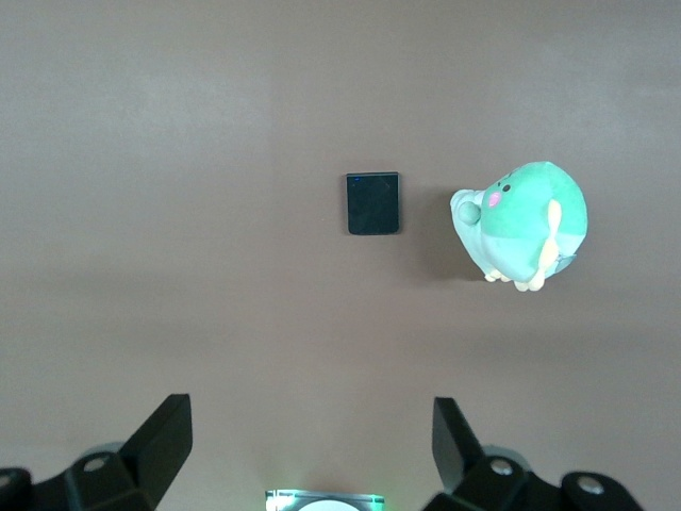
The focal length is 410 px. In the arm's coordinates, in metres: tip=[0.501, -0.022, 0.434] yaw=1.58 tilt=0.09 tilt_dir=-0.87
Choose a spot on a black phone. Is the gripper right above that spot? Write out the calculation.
Black phone: at (372, 191)
Spot straight below the gripper: (352, 246)
Error right in the image ≈ 0.029 m
Error up in the image ≈ 0.079 m
Image right, in the arm's axes = (cos(yaw), sin(yaw)) = (cos(1.58), sin(1.58)) = (-0.009, 1.000)
Image up, in the arm's axes = (-sin(yaw), cos(yaw)) = (-1.000, -0.009)
Move = error right × image right + error up × image up = 0.029 × (-0.009, 1.000) + 0.079 × (-1.000, -0.009) = (-0.079, 0.028) m
Goal = tip + move = (0.501, -0.022) + (-0.079, 0.028) = (0.422, 0.006) m
Length of the move = √((-0.079)² + 0.028²) = 0.084 m
Lined up (within 0.02 m)? 0.084 ≥ 0.02, so no
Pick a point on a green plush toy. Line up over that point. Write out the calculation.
Green plush toy: at (521, 228)
Spot straight below the gripper: (352, 246)
Error right in the image ≈ 0.172 m
Error up in the image ≈ 0.044 m
Image right, in the arm's axes = (cos(yaw), sin(yaw)) = (cos(1.58), sin(1.58)) = (-0.009, 1.000)
Image up, in the arm's axes = (-sin(yaw), cos(yaw)) = (-1.000, -0.009)
Move = error right × image right + error up × image up = 0.172 × (-0.009, 1.000) + 0.044 × (-1.000, -0.009) = (-0.046, 0.172) m
Goal = tip + move = (0.501, -0.022) + (-0.046, 0.172) = (0.455, 0.150) m
Length of the move = √((-0.046)² + 0.172²) = 0.178 m
Lined up before the move (within 0.02 m)? 0.178 ≥ 0.02, so no
